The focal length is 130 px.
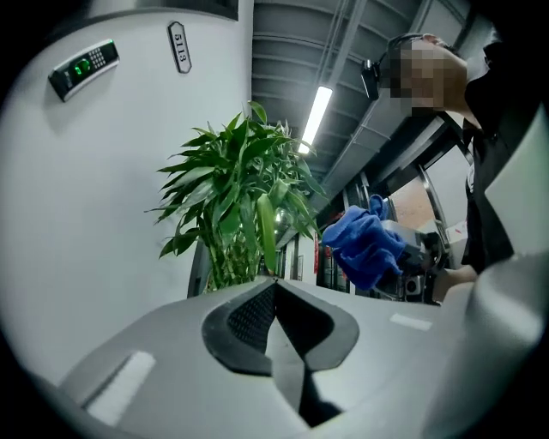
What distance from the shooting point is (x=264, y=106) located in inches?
67.23

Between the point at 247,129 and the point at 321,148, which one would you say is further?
the point at 321,148

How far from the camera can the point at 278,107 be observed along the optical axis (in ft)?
5.63

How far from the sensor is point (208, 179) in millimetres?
322

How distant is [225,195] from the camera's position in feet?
1.06

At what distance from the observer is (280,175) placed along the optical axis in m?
0.49

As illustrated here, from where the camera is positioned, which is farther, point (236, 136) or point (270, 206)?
point (236, 136)

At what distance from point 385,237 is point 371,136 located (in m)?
2.38

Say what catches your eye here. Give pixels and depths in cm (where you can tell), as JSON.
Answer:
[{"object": "bunched blue terry cloth", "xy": [364, 243], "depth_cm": 13.9}, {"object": "green long-leaved potted plant", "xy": [236, 202], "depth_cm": 32.3}, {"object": "small oval number plate", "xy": [178, 48]}, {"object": "curved white wall", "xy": [104, 214]}, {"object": "green light", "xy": [84, 68]}]

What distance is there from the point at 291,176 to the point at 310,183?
9.8 cm

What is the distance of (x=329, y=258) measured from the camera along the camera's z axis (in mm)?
3909

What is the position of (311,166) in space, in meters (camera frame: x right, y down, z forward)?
(0.876, -1.172, 2.783)

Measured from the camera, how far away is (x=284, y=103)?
1636 millimetres

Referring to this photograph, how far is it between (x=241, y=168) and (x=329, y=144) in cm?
248.3

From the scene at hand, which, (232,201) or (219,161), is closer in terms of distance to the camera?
(232,201)

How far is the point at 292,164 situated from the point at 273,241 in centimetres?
35.3

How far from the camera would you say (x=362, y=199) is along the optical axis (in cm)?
197.0

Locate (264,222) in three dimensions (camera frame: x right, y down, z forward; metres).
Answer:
(-0.021, 0.011, 0.304)
